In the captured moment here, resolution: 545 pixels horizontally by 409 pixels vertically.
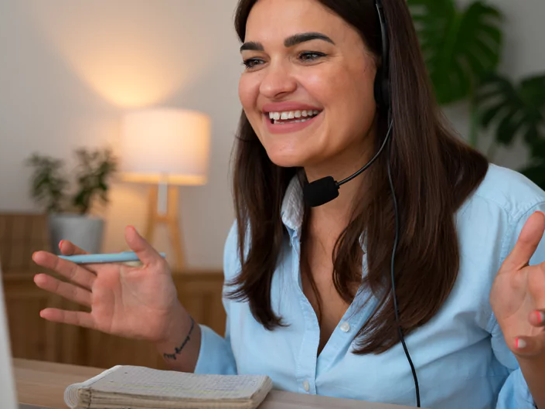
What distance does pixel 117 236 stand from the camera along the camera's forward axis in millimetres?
3101

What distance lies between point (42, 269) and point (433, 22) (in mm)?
2187

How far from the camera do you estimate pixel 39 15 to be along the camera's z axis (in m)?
2.84

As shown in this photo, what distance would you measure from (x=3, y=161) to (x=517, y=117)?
237 centimetres

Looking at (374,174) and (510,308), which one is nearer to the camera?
(510,308)

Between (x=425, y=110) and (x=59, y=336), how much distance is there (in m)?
1.87

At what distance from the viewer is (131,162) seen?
8.99ft

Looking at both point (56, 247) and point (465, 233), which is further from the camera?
point (56, 247)

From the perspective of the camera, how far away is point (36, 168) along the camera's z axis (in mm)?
2790

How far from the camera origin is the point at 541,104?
122 inches

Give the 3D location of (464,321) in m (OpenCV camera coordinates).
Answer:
(0.28, 0.17, 0.95)

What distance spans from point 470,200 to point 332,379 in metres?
0.34

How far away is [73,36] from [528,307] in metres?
2.69

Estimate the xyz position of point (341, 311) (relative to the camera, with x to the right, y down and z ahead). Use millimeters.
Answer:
(112, 175, 1066)

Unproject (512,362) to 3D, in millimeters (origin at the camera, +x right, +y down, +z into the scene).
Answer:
(347, 228, 953)

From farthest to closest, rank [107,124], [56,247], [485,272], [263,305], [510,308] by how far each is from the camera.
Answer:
[107,124], [56,247], [263,305], [485,272], [510,308]

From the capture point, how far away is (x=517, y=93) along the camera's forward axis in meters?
3.16

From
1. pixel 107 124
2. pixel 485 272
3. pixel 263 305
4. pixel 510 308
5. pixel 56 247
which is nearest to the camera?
pixel 510 308

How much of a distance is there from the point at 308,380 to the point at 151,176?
76.4 inches

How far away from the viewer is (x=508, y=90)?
315cm

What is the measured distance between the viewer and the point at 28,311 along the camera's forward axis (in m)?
2.36

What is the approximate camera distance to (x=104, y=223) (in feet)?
8.94

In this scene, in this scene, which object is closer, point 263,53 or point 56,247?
point 263,53
